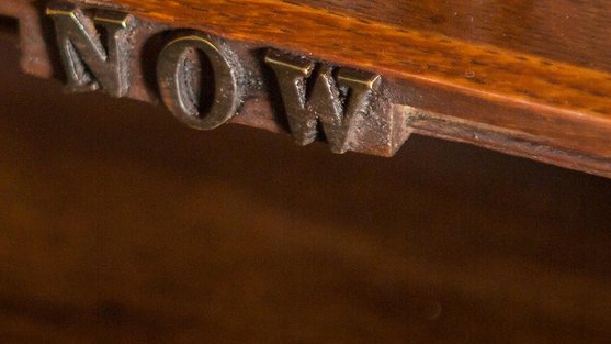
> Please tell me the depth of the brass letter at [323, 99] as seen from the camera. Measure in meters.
about 0.355 m
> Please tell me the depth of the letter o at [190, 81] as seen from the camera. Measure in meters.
about 0.367 m
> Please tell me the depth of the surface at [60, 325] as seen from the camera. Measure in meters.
about 0.413 m
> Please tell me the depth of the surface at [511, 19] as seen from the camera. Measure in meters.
about 0.354 m
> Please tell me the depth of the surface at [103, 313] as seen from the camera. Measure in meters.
about 0.415 m
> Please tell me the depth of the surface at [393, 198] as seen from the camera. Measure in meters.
about 0.443 m
